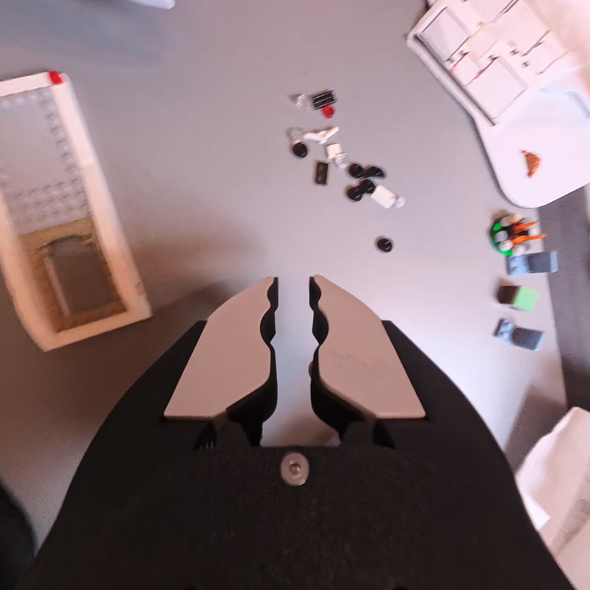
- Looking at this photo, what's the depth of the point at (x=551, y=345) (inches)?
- 8.1 in
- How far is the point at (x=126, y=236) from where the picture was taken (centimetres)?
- 16.6 cm
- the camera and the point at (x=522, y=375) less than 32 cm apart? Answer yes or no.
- yes
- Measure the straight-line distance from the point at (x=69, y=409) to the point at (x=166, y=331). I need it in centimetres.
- 8.0 cm
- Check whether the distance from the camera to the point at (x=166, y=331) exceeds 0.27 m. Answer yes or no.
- no
